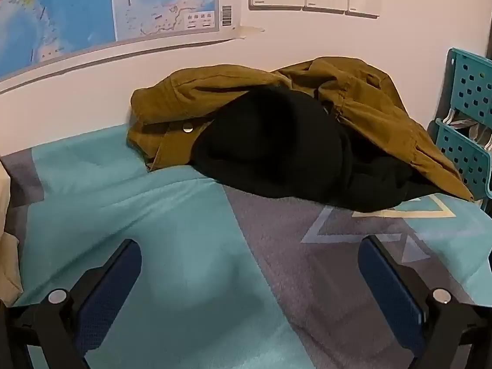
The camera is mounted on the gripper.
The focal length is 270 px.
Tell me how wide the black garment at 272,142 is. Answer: about 8.6 centimeters
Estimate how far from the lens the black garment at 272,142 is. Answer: about 26.5 centimeters
